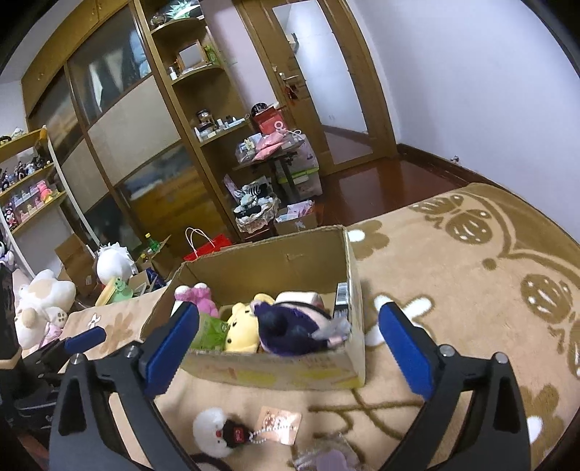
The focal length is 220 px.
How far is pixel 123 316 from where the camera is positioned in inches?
18.18

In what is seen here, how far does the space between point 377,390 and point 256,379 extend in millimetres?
125

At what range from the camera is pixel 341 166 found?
189.1 cm

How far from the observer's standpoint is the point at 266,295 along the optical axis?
0.309 meters

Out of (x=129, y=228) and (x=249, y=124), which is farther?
(x=129, y=228)

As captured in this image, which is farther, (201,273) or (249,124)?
(249,124)

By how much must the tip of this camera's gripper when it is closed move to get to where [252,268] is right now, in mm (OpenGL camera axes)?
(-50, -1, -168)

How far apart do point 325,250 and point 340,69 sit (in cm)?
191.3

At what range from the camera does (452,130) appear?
3.361 ft

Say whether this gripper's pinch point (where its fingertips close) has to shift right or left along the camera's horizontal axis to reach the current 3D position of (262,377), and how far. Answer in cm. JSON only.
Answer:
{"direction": "left", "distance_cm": 2.7}

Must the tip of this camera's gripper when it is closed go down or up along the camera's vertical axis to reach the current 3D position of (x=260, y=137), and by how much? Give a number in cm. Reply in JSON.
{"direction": "up", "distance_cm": 62.2}

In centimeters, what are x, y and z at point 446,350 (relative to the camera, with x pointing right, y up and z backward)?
(6.0, -4.2, -6.2)

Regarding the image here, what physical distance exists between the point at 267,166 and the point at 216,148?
1.237ft

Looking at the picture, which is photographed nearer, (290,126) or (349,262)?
(349,262)

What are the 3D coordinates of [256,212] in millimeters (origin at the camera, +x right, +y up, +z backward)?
(-188, 160, -1265)

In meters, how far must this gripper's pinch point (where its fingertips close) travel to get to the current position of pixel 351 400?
0.150

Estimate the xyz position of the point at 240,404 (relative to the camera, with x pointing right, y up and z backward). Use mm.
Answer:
(-60, -200, -216)

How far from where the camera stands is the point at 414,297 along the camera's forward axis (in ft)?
0.794

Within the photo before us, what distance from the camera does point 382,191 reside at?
1436mm

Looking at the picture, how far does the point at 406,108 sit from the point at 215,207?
1.686m

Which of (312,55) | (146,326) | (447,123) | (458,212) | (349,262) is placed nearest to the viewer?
(349,262)

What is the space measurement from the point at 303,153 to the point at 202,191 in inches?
27.76

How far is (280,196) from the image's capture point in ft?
5.013

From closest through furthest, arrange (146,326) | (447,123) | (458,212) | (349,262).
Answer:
(349,262) < (146,326) < (458,212) < (447,123)

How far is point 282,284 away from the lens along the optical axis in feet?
1.001

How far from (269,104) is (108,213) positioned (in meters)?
1.565

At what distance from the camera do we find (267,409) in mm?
200
